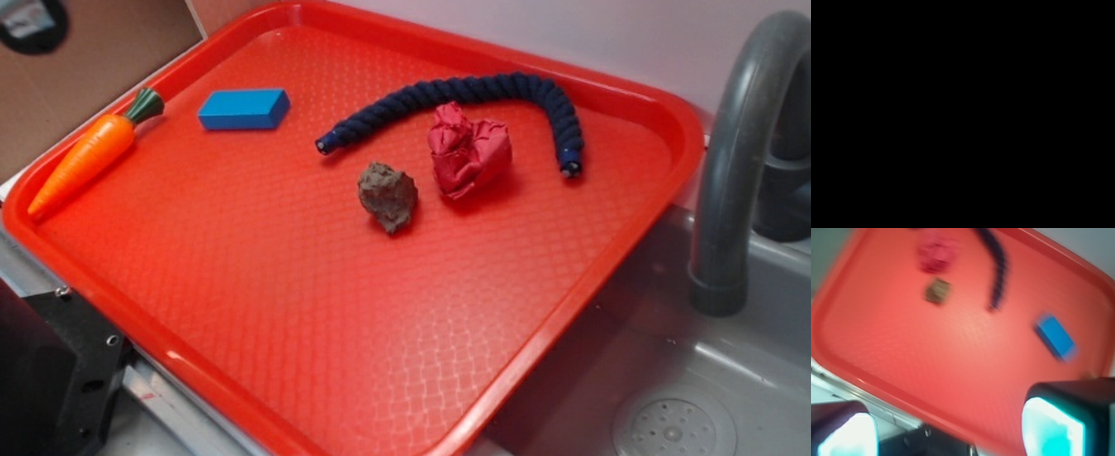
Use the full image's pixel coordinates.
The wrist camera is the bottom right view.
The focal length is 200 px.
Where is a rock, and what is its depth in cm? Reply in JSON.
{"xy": [937, 290], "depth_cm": 25.4}
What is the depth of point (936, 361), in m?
0.257
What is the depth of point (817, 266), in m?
0.245
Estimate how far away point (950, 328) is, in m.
0.263
